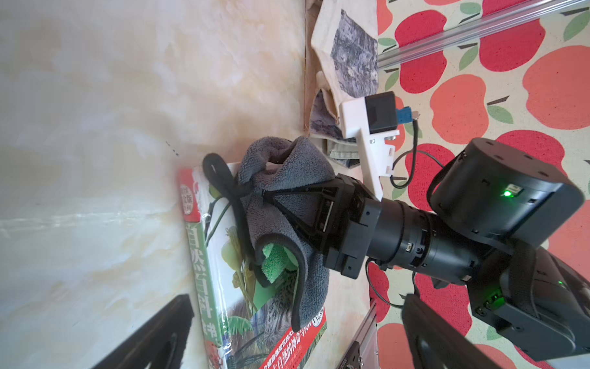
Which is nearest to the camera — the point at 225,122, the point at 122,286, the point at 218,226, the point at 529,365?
the point at 122,286

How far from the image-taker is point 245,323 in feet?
0.683

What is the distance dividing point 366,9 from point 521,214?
494mm

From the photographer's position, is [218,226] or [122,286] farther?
[218,226]

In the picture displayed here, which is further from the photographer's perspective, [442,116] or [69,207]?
[442,116]

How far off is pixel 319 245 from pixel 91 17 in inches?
8.88

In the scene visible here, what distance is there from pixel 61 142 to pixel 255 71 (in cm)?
21.0

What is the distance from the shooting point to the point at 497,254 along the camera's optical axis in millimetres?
175

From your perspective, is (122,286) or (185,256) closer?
(122,286)

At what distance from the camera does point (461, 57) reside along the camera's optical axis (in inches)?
24.30

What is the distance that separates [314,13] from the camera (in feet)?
1.386

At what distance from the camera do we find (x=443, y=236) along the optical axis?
0.186 metres

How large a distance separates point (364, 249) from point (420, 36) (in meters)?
0.737

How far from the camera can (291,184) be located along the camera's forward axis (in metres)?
0.181

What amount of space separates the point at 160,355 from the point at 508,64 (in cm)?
85.2

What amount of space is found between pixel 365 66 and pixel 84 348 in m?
0.558

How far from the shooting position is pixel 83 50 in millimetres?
141

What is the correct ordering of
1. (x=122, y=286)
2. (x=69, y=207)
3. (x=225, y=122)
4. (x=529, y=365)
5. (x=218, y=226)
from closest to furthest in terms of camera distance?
(x=69, y=207) → (x=122, y=286) → (x=218, y=226) → (x=225, y=122) → (x=529, y=365)

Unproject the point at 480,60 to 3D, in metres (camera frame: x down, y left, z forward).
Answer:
(-0.322, -0.514, 0.593)

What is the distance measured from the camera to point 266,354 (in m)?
0.228

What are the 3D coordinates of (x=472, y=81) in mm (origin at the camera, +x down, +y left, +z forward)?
(-270, -496, 601)

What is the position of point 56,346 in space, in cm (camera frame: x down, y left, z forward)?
(8.5, 13.4, 12.5)

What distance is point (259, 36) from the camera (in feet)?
0.964
